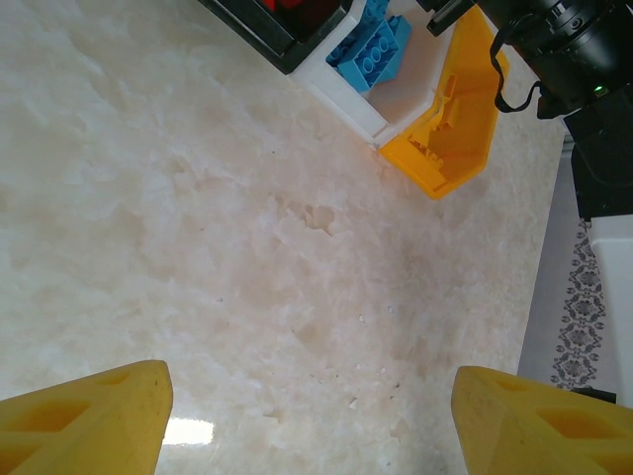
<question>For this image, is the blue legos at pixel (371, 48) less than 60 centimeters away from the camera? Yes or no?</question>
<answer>Yes.</answer>
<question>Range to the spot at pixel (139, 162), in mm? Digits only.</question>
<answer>272</answer>
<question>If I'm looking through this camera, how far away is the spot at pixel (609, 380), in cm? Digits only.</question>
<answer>69.1</answer>
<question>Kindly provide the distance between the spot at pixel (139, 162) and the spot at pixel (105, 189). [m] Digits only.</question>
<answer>0.030</answer>
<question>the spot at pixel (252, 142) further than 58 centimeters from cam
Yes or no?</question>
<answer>No.</answer>
